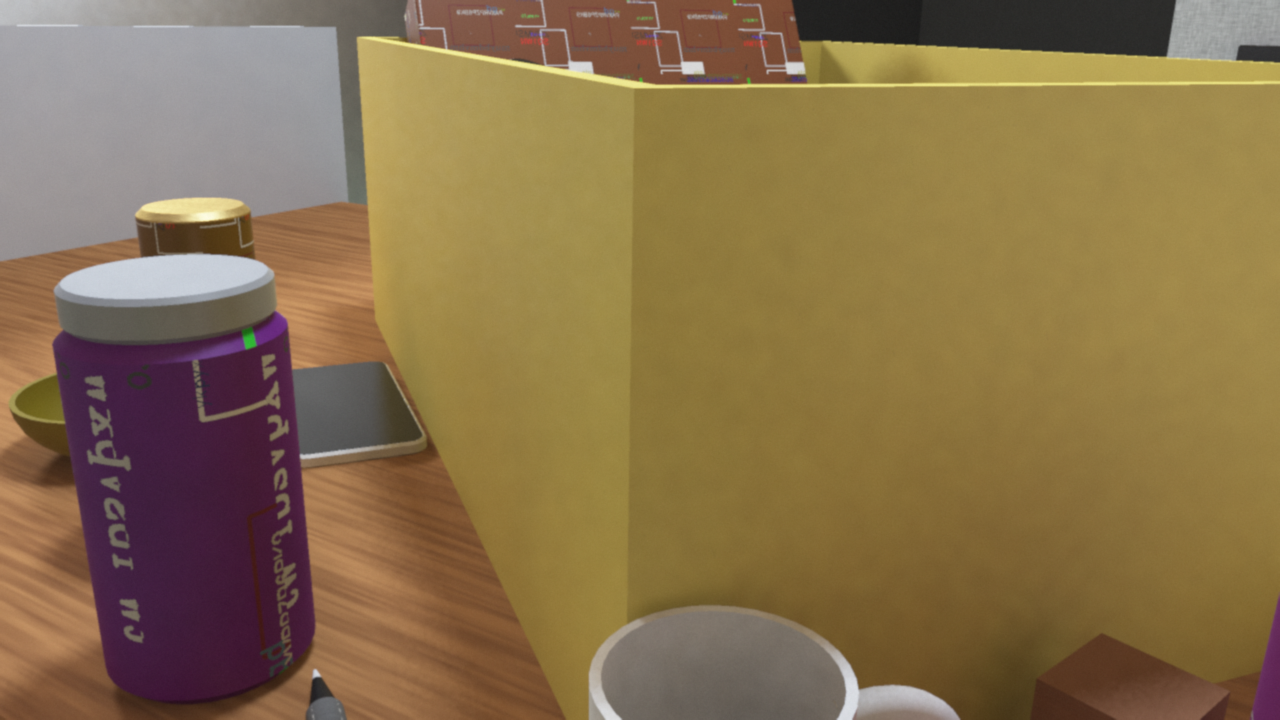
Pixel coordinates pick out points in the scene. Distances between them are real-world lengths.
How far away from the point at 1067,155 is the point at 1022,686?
0.18 metres

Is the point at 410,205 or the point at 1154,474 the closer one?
the point at 1154,474

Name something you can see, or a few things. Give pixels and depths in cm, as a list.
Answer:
- phone (353, 415): 62.2 cm

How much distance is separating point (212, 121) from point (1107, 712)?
3.793 feet

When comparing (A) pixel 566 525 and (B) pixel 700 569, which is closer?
(B) pixel 700 569

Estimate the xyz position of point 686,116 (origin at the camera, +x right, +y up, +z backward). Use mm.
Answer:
(11, 59, -253)

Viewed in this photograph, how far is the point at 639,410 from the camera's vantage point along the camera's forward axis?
0.895 feet

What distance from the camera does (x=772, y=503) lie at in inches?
11.69

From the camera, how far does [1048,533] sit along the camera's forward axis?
0.34 m

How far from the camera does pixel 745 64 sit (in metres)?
0.81

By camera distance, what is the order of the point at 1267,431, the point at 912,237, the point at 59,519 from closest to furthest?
the point at 912,237 → the point at 1267,431 → the point at 59,519

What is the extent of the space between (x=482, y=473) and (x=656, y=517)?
0.20 meters

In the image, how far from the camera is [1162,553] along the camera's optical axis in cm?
36.2

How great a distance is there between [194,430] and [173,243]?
0.32m

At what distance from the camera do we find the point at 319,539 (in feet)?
1.61

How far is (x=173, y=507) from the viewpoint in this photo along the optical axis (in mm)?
344

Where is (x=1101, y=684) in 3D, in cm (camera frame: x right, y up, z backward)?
(14.0, -9.8, -31.5)

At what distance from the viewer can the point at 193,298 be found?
331 mm
